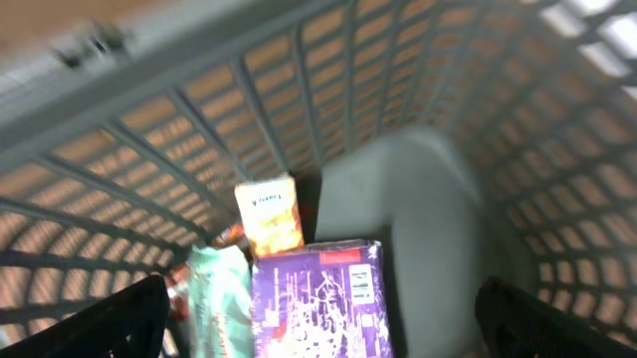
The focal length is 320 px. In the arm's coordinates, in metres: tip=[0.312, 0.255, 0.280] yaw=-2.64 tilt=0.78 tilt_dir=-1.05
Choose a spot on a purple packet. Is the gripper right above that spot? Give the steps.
Purple packet: pixel (318, 297)
Spot straight below the gripper: (323, 289)
Error right in the image: about -0.004 m
Error up in the image: about -0.007 m
Image right, in the arm's axes = (cos(yaw), sin(yaw)) = (cos(-2.64), sin(-2.64)) = (-0.877, -0.481)
Image up, in the arm's axes = (-sin(yaw), cos(yaw)) = (0.481, -0.877)
Move = error right * image right + error up * image up = -0.004 * (-0.877, -0.481) + (-0.007) * (0.481, -0.877) = (0.000, 0.008) m
Goal = tip + move = (0.312, 0.255) + (0.000, 0.008) = (0.312, 0.263) m
Distance to move = sqrt(0.000^2 + 0.008^2) = 0.008 m
Lined up (within 0.02 m)? 0.008 < 0.02, so yes
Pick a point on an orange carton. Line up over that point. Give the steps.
Orange carton: pixel (271, 215)
Spot straight below the gripper: (323, 289)
Error right in the image: about -0.052 m
Error up in the image: about 0.068 m
Image right, in the arm's axes = (cos(yaw), sin(yaw)) = (cos(-2.64), sin(-2.64)) = (-0.877, -0.481)
Image up, in the arm's axes = (-sin(yaw), cos(yaw)) = (0.481, -0.877)
Move = error right * image right + error up * image up = -0.052 * (-0.877, -0.481) + 0.068 * (0.481, -0.877) = (0.078, -0.035) m
Goal = tip + move = (0.312, 0.255) + (0.078, -0.035) = (0.390, 0.220) m
Distance to move = sqrt(0.078^2 + (-0.035)^2) = 0.085 m
Lined up before moving (within 0.02 m)? 0.085 >= 0.02, so no
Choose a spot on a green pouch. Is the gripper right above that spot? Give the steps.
Green pouch: pixel (221, 297)
Spot straight below the gripper: (323, 289)
Error right in the image: about -0.094 m
Error up in the image: about -0.009 m
Image right, in the arm's axes = (cos(yaw), sin(yaw)) = (cos(-2.64), sin(-2.64)) = (-0.877, -0.481)
Image up, in the arm's axes = (-sin(yaw), cos(yaw)) = (0.481, -0.877)
Move = error right * image right + error up * image up = -0.094 * (-0.877, -0.481) + (-0.009) * (0.481, -0.877) = (0.078, 0.053) m
Goal = tip + move = (0.312, 0.255) + (0.078, 0.053) = (0.390, 0.308) m
Distance to move = sqrt(0.078^2 + 0.053^2) = 0.094 m
Lined up (within 0.02 m)? 0.094 >= 0.02, so no
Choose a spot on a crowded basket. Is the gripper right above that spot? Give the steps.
Crowded basket: pixel (298, 109)
Spot straight below the gripper: (323, 289)
Error right in the image: about -0.020 m
Error up in the image: about 0.128 m
Image right, in the arm's axes = (cos(yaw), sin(yaw)) = (cos(-2.64), sin(-2.64)) = (-0.877, -0.481)
Image up, in the arm's axes = (-sin(yaw), cos(yaw)) = (0.481, -0.877)
Move = error right * image right + error up * image up = -0.020 * (-0.877, -0.481) + 0.128 * (0.481, -0.877) = (0.079, -0.103) m
Goal = tip + move = (0.312, 0.255) + (0.079, -0.103) = (0.391, 0.152) m
Distance to move = sqrt(0.079^2 + (-0.103)^2) = 0.130 m
Lined up (within 0.02 m)? 0.130 >= 0.02, so no
